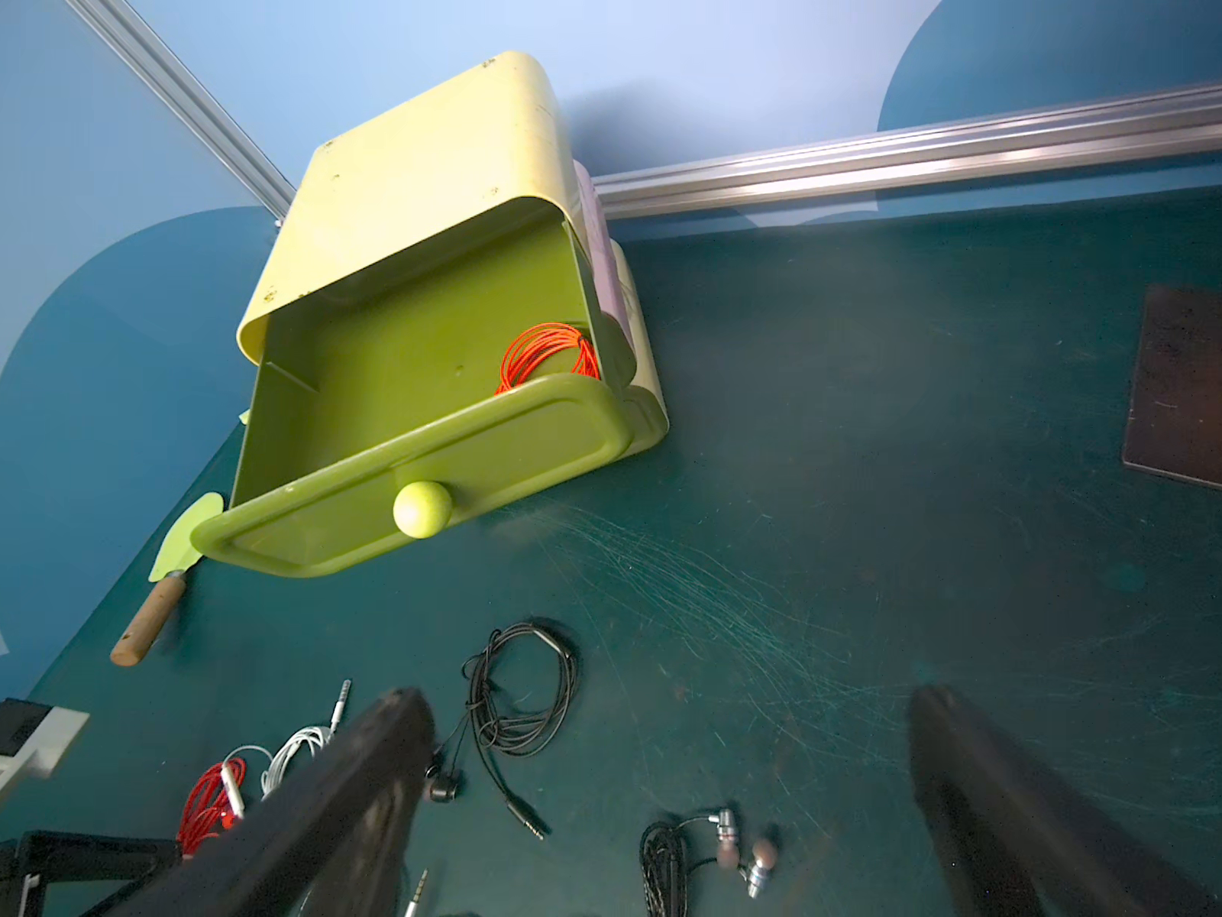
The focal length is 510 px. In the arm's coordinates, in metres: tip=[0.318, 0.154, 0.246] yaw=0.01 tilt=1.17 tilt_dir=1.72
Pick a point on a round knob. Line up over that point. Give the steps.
Round knob: at (424, 501)
Going straight down, the gripper lands at: (795, 831)
Gap right in the picture ≈ -0.124 m
Gap up in the picture ≈ 0.100 m
Picture right, in the arm's axes = (cos(yaw), sin(yaw)) = (cos(0.01), sin(0.01)) = (1.000, 0.010)
Picture up, in the arm's axes = (-sin(yaw), cos(yaw)) = (-0.010, 1.000)
Move = gap right * picture right + gap up * picture up = -0.124 * (1.000, 0.010) + 0.100 * (-0.010, 1.000) = (-0.125, 0.099) m
New position = tip + move = (0.318, 0.154) + (-0.125, 0.099) = (0.193, 0.253) m
Length of the move = sqrt((-0.125)^2 + 0.099^2) = 0.159 m
Lined up before the move (within 0.02 m)? 0.159 >= 0.02, so no
